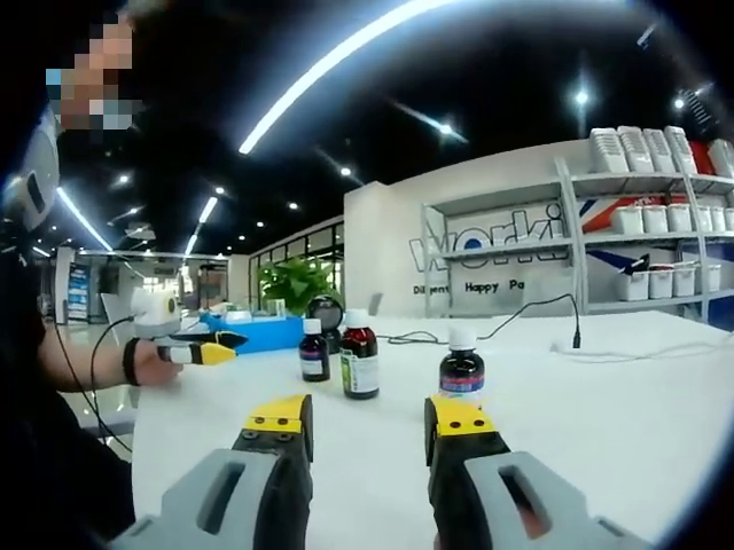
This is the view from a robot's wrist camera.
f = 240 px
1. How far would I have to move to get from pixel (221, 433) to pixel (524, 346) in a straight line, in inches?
about 22.1 inches
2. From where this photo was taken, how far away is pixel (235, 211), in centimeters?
about 419.4 centimeters
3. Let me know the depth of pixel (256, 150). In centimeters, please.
about 256.5 centimeters
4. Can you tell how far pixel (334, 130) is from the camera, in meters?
about 2.405 meters
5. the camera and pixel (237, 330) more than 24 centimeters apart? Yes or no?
yes
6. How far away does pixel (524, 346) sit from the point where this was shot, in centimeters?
about 45.4 centimeters
